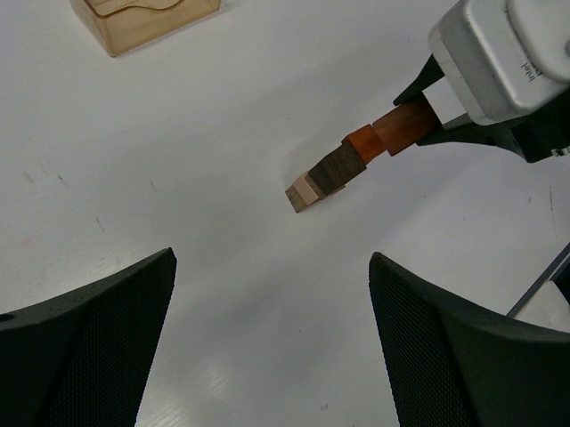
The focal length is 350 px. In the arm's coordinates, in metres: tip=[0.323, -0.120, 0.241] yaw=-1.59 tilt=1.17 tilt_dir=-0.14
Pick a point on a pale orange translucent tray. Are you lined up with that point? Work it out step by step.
Pale orange translucent tray: at (123, 24)
Going straight down, the gripper lands at: (217, 289)
Offset right in the image: about -0.117 m
Offset up in the image: about 0.260 m
Image right, in the arm's axes = (cos(yaw), sin(yaw)) = (cos(-1.59), sin(-1.59)) = (-0.019, -1.000)
Image up, in the arm's axes = (-sin(yaw), cos(yaw)) = (1.000, -0.019)
Move = offset right * image right + offset up * image up = -0.117 * (-0.019, -1.000) + 0.260 * (1.000, -0.019) = (0.262, 0.112) m
New position = tip + move = (0.323, -0.120) + (0.262, 0.112) = (0.585, -0.008) m
Distance to move = sqrt(0.262^2 + 0.112^2) = 0.285 m
Lined up (within 0.02 m)? 0.285 >= 0.02, so no
